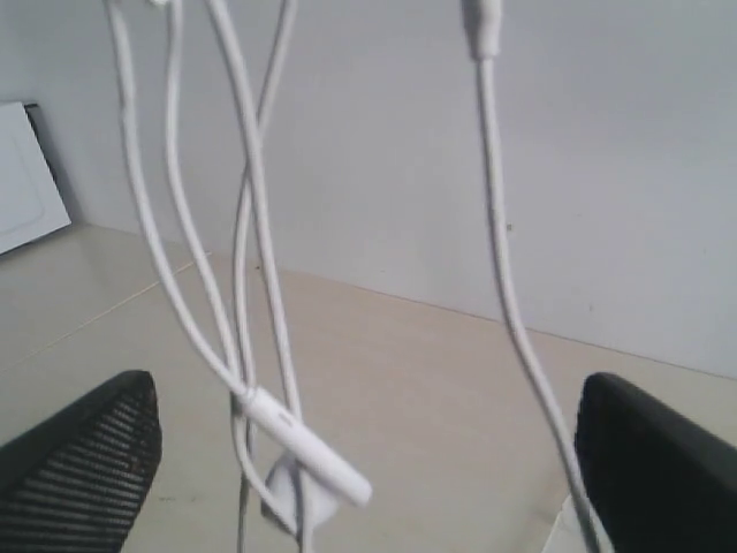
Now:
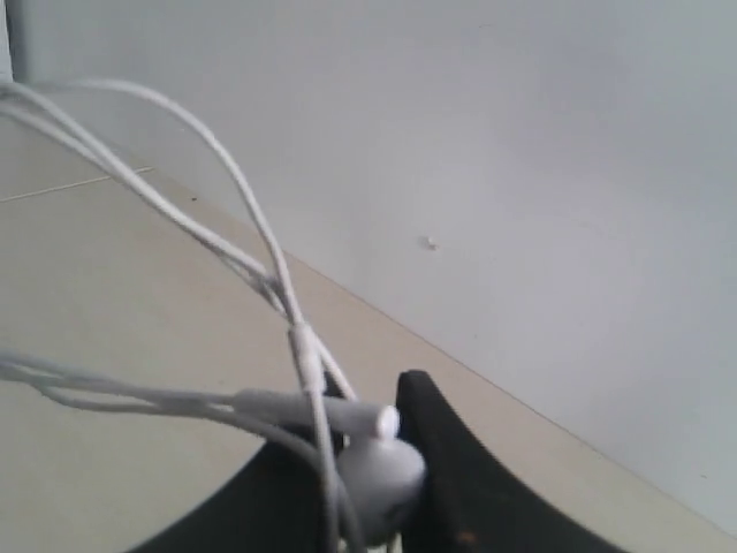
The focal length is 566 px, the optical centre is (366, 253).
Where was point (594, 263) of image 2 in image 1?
[711, 178]
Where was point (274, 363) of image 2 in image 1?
[388, 397]
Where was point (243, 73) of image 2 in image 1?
[273, 121]
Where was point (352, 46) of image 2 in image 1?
[369, 51]
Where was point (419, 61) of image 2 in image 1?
[441, 37]
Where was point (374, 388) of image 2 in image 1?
[503, 395]
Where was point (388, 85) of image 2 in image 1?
[417, 75]
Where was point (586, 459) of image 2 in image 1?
out of view
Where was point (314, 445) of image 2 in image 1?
on the gripper
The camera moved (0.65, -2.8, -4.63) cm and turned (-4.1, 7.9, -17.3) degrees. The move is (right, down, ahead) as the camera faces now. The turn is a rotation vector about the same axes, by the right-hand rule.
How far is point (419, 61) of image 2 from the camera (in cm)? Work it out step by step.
In image 1: (441, 37)
Lens distortion: small
Corrected for the turn = (441, 37) rotated by (4.1, -7.9, 17.3) degrees = (432, 15)
Disparity in y = 15 − 61 = -46 px
Pixels from centre = 15 − 253 = -238 px
Depth = (focal length × move down − pixels from centre × move ahead) / disparity = (566 × (-2.8) − (-238) × (-4.63)) / (-46) = (-1584.8 − 1101.94) / (-46) = -2686.74 / (-46) = 58.4 cm
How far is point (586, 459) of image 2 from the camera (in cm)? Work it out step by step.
In image 1: out of view, so can't triangulate
Estimated depth ≈ 58.8 cm
